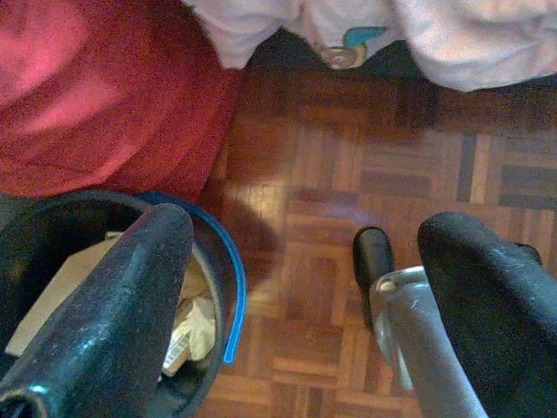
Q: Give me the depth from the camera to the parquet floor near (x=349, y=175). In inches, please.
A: 25.2 inches
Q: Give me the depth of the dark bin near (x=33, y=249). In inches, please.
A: 17.9 inches
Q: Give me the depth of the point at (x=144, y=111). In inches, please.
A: 15.7 inches
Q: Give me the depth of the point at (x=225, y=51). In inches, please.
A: 16.7 inches
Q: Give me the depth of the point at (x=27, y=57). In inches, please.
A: 10.1 inches
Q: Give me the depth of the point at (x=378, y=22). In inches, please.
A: 13.2 inches
